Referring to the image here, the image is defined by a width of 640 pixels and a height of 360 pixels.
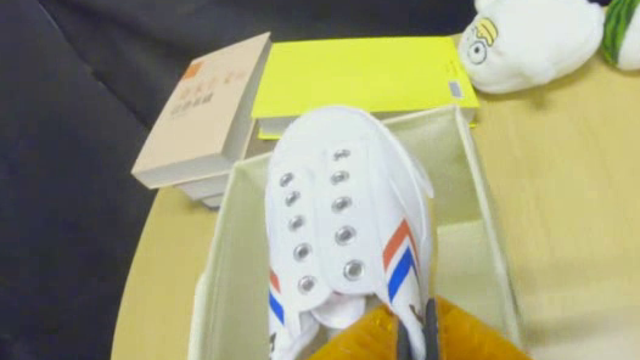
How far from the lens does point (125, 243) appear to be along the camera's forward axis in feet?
2.54

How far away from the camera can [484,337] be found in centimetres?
11.2

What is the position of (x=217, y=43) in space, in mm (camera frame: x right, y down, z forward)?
(-214, -293, 705)

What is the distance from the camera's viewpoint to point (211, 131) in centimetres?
43.1

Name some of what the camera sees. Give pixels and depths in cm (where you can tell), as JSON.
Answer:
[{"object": "white plush toy", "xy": [531, 37], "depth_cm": 36.2}, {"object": "white shoe", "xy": [342, 226], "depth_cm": 15.4}, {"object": "flat yellow sheet", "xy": [360, 72], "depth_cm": 45.9}, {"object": "open cream storage box", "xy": [482, 203]}, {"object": "beige book", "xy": [202, 112], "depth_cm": 46.7}]

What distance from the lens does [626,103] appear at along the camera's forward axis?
1.149ft

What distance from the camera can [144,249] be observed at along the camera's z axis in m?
0.56

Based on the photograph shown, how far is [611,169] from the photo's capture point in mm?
320

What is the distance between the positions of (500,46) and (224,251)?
1.231 ft

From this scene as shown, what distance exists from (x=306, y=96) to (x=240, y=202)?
0.19 meters

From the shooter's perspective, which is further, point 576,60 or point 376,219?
point 576,60

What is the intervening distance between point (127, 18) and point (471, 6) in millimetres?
670

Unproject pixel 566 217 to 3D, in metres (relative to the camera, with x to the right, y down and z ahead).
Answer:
(0.230, 0.047, 0.319)

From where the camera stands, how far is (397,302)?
13.3cm

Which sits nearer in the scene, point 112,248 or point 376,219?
point 376,219

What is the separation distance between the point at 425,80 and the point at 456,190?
0.638 feet

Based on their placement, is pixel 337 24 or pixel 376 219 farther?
pixel 337 24

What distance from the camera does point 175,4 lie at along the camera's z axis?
0.64 meters
